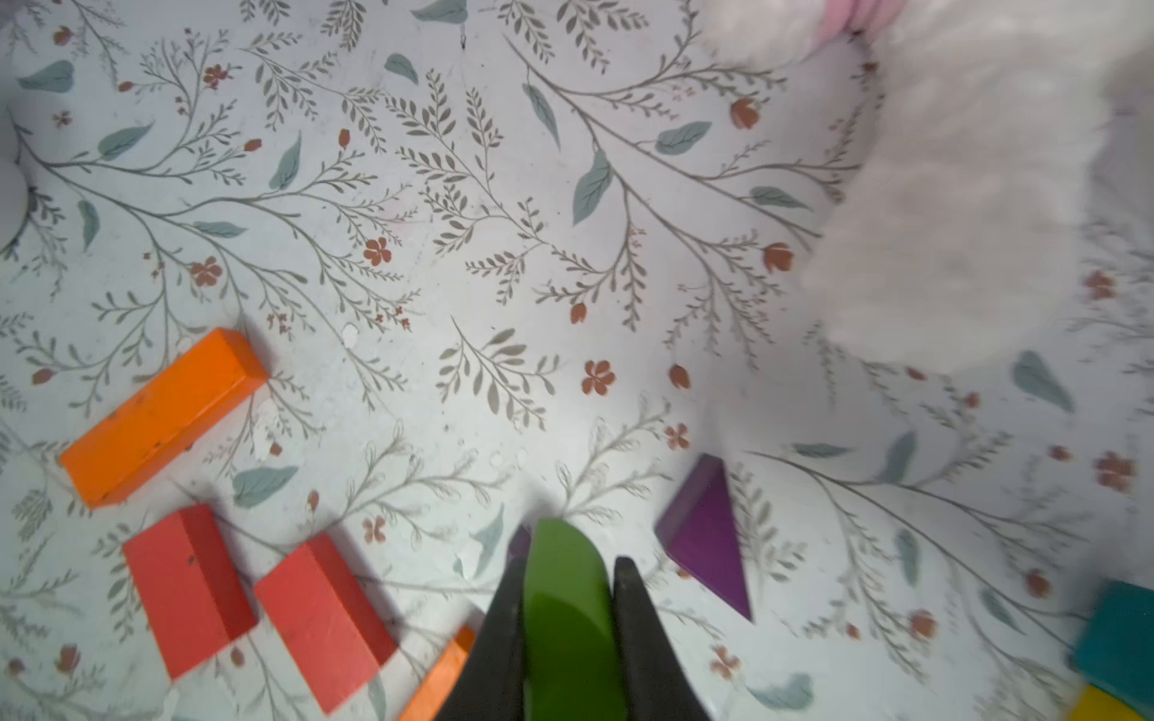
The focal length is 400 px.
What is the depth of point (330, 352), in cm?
20.3
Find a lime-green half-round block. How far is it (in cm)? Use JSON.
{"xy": [574, 677], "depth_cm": 6.9}
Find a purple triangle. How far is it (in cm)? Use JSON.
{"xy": [695, 527], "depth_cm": 15.7}
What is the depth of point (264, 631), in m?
0.186
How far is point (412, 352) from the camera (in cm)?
20.1
